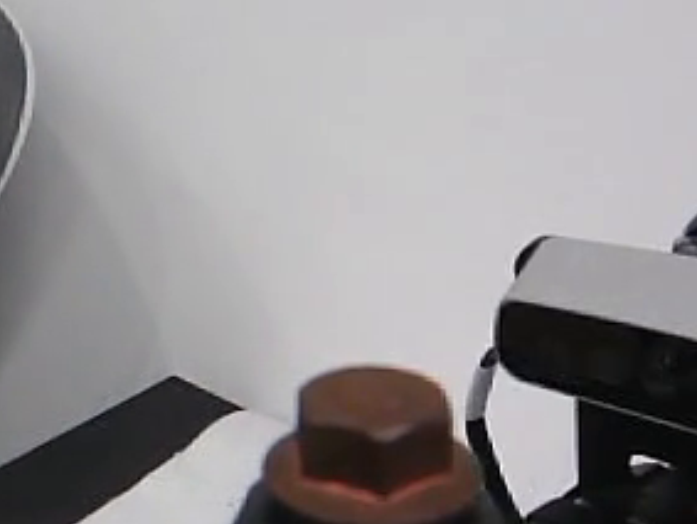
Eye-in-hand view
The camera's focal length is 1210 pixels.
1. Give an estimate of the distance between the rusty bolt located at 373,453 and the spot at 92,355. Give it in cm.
~85.7 cm.
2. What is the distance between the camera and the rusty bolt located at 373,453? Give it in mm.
~99 mm.
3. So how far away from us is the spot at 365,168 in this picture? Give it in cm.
~78.2 cm.
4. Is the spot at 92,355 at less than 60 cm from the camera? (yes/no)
No.
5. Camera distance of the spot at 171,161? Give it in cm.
~84.7 cm.
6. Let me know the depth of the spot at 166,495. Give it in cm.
~75.9 cm.
